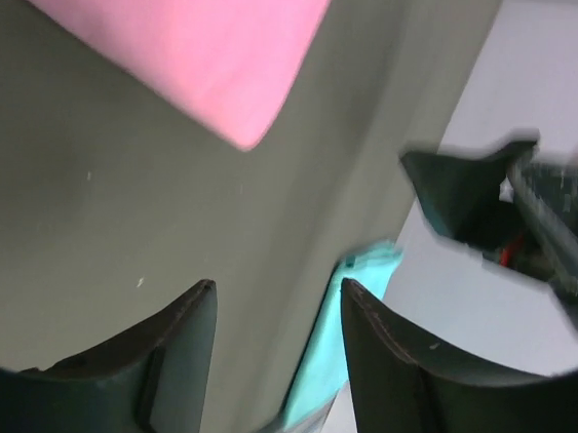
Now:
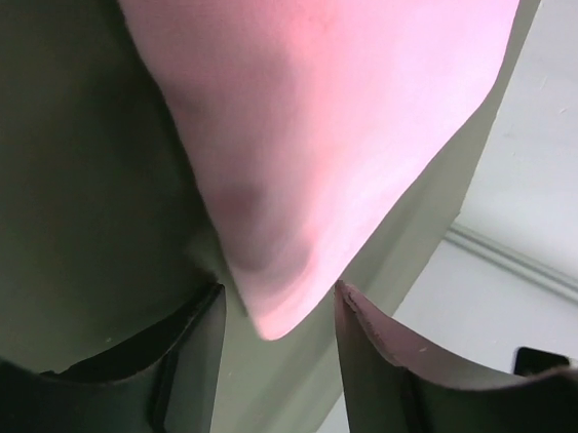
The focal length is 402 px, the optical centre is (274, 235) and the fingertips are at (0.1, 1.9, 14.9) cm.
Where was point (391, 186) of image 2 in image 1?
out of view
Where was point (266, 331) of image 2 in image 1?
[241, 140]
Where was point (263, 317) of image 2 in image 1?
[230, 127]
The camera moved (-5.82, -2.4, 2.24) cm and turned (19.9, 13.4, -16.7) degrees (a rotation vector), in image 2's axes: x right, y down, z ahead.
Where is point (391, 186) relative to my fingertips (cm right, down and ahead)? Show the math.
Same point in image 1: out of view, so can't triangulate
Depth ≈ 19.7 cm
Right of the camera = (x − centre x) × depth ÷ focal length = (391 − 274) × 19.7 ÷ 402 = 5.7 cm
Down from the camera = (y − centre y) × depth ÷ focal length = (186 − 235) × 19.7 ÷ 402 = -2.4 cm
Offset = (right, down, depth) − fingertips = (5.7, -2.4, 19.7) − (0.1, 1.9, 14.9) = (5.6, -4.3, 4.8) cm
Would the fingertips close on that exact spot? no
